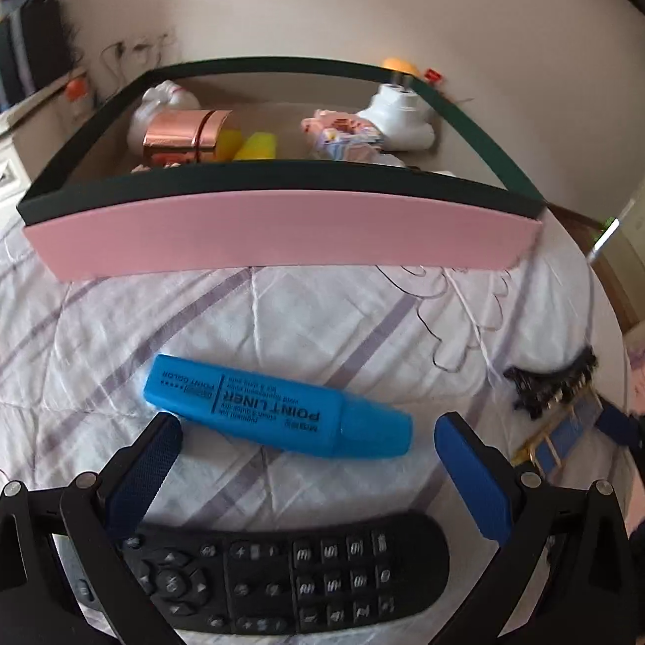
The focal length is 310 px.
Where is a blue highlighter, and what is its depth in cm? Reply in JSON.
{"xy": [289, 415], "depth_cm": 10.2}
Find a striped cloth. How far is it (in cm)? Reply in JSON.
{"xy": [46, 363], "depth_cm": 11.0}
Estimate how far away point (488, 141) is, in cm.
15.5
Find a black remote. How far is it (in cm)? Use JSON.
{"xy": [380, 569], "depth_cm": 7.6}
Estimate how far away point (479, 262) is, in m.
0.160
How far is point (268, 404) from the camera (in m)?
0.104
